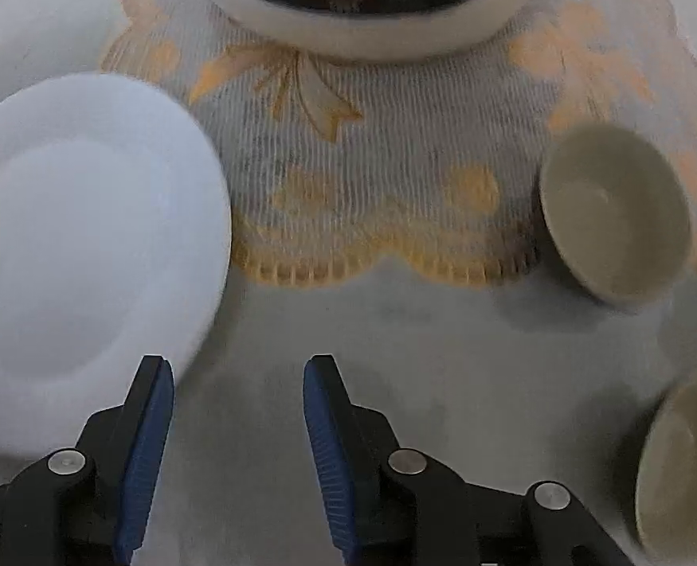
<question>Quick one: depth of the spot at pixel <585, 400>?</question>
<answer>roughly 5.9 inches</answer>
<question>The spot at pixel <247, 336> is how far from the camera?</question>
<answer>roughly 6.1 inches</answer>
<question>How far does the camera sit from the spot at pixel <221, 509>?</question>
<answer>roughly 5.5 inches</answer>
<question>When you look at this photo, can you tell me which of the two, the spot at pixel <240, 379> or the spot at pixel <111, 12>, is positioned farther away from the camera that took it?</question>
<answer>the spot at pixel <111, 12></answer>
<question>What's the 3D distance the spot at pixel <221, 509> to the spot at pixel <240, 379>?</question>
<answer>roughly 1.7 inches</answer>
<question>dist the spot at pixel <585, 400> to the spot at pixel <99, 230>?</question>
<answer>roughly 7.1 inches</answer>
